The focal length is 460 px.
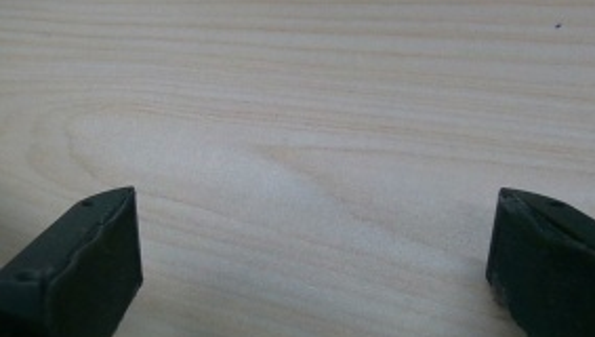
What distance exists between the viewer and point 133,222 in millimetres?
86

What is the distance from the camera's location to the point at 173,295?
0.113m

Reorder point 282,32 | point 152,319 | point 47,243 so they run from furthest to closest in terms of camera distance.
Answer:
point 282,32, point 152,319, point 47,243

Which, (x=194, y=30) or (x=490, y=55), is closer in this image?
(x=490, y=55)

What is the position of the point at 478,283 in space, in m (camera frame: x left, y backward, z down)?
(-0.041, -0.105, 0.026)

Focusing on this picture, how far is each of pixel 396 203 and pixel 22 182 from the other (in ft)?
0.378

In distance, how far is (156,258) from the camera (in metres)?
0.119

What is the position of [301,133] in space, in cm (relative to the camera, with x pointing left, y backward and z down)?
(-0.1, -13.6, -1.0)

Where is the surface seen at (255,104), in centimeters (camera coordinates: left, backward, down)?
(1.3, -14.5, -2.0)

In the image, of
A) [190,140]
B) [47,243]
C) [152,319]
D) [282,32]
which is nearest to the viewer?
[47,243]

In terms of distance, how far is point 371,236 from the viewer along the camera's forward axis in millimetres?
115

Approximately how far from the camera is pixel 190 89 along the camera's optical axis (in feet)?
0.500

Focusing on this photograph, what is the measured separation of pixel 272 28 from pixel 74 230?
113 mm

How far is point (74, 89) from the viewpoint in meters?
0.161

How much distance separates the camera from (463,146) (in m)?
0.126

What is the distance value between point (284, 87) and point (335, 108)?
19mm

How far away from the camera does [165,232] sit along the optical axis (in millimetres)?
124

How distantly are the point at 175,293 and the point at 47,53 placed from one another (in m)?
0.120

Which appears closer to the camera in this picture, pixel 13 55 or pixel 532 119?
pixel 532 119

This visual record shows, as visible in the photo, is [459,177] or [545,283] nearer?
[545,283]

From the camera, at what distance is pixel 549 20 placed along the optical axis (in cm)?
14.6

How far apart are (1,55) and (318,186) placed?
146 mm

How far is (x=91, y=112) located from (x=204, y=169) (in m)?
0.052
